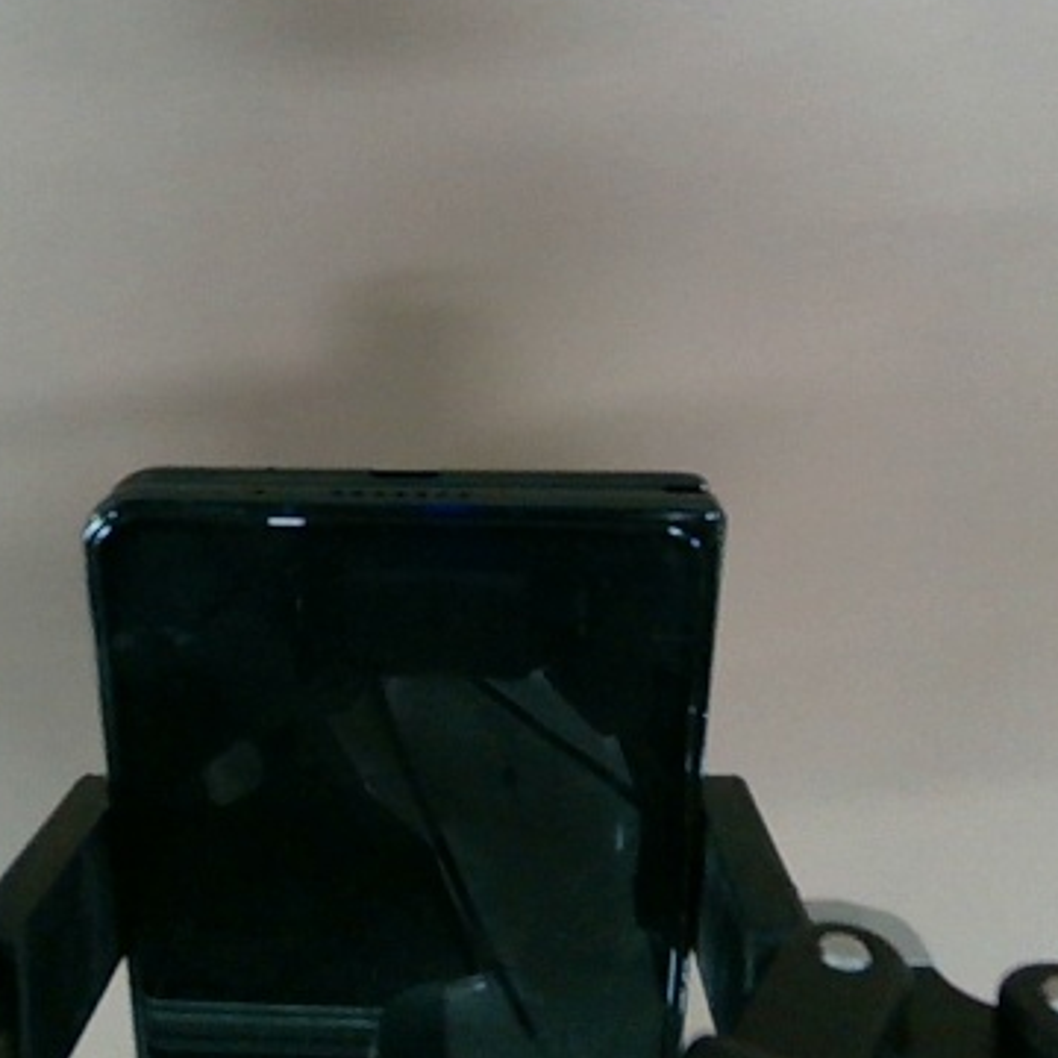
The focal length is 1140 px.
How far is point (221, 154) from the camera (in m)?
0.218
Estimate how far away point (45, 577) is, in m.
0.257
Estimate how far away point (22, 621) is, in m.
0.261
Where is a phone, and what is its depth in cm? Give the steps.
Location: (404, 697)
Endpoints: (110, 774), (697, 774)
Apparent size = 697 − 110 = 587 px
Physical size ≈ 6.9 cm
Depth = focal length × physical size / apparent size = 1140 × 6.9 / 587 = 13.4 cm
